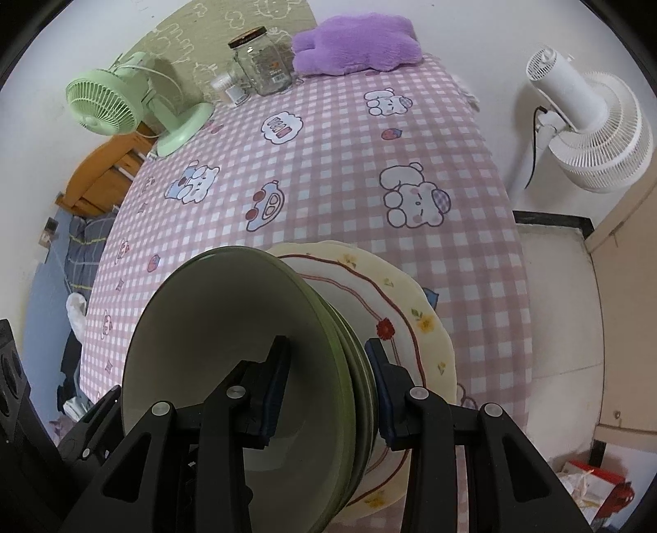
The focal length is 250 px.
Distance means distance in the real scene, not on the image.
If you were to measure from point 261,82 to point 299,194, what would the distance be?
295 mm

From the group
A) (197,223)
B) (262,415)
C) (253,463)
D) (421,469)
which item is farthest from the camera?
(197,223)

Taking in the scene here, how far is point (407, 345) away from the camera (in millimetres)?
134

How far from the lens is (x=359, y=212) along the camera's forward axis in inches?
9.02

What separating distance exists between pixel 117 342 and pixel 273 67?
53.1 cm

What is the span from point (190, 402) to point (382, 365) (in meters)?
0.110

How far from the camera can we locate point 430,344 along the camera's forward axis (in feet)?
0.442

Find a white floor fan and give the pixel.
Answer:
[591, 127]

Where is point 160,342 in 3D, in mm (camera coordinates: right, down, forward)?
(-90, 34, 114)

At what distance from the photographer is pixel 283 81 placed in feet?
1.162

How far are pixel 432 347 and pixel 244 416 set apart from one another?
109mm

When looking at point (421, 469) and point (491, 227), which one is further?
point (491, 227)

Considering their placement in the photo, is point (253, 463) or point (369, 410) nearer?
point (369, 410)

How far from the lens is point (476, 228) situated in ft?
0.623

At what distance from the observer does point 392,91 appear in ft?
0.932

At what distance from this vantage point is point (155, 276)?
0.977ft

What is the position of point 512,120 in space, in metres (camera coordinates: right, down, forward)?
(0.472, -0.409, 0.411)

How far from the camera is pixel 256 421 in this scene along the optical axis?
0.067 m
